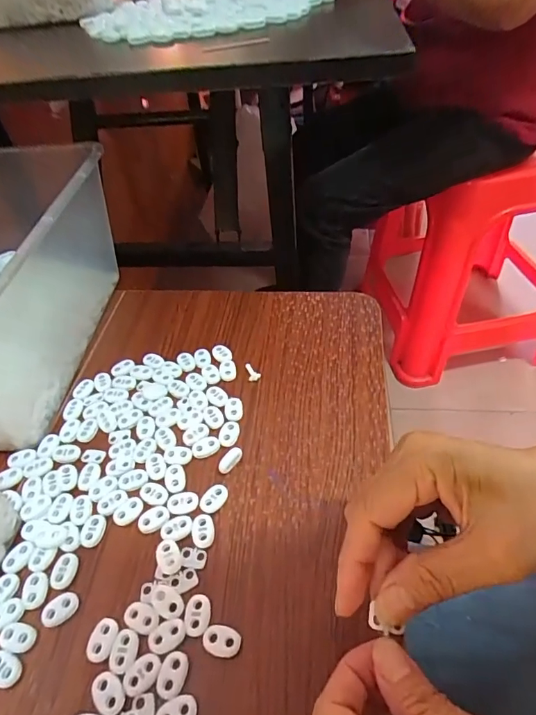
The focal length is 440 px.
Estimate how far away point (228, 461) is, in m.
0.338
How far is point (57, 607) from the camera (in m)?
0.282
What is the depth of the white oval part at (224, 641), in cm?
26.3
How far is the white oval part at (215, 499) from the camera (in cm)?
32.5
